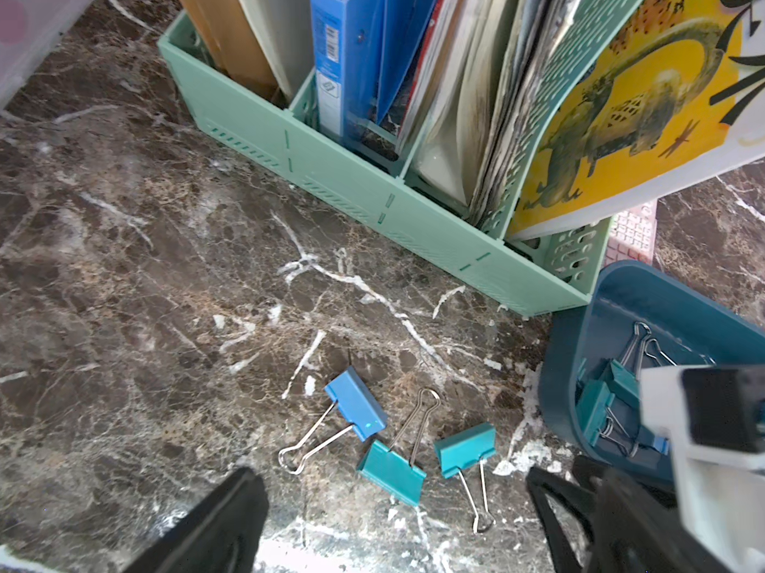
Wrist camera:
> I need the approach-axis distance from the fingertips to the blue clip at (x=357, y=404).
It's 15.4 cm.
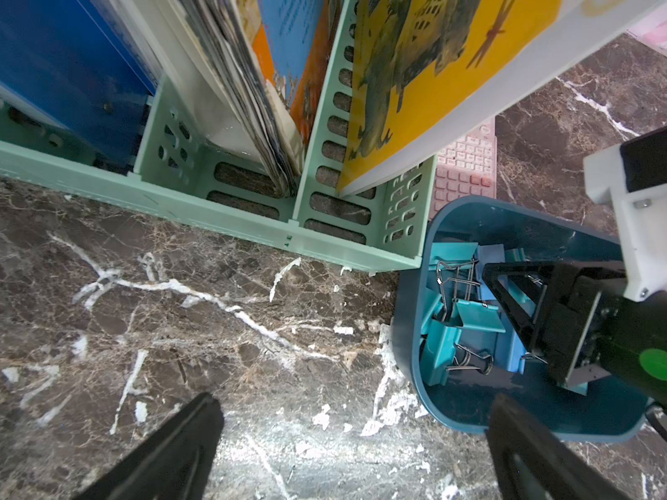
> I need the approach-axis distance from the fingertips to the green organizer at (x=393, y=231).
It's 14.9 cm.
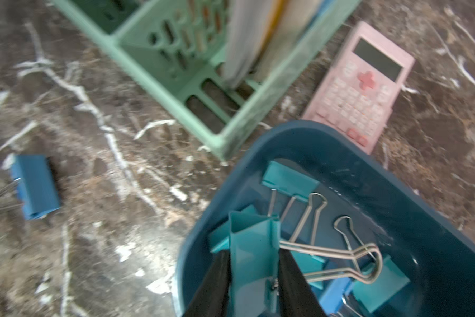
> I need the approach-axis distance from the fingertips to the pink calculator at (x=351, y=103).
It's 13.3 cm.
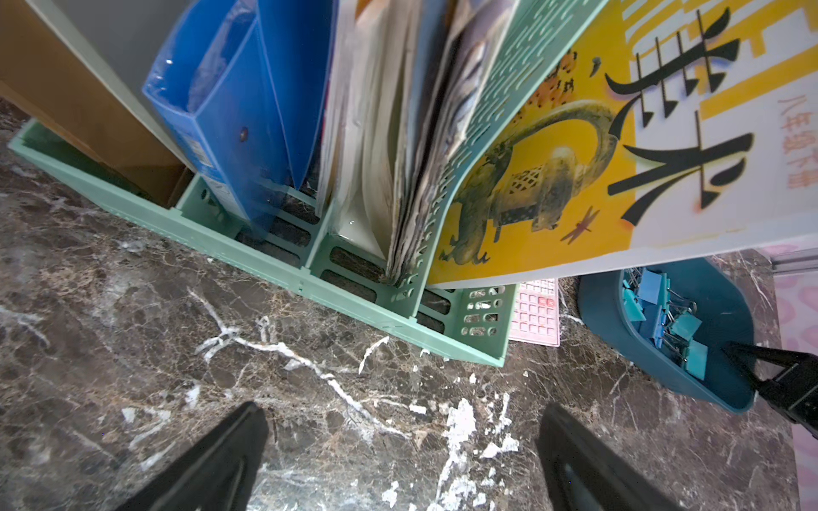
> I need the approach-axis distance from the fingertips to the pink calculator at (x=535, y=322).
It's 19.7 cm.
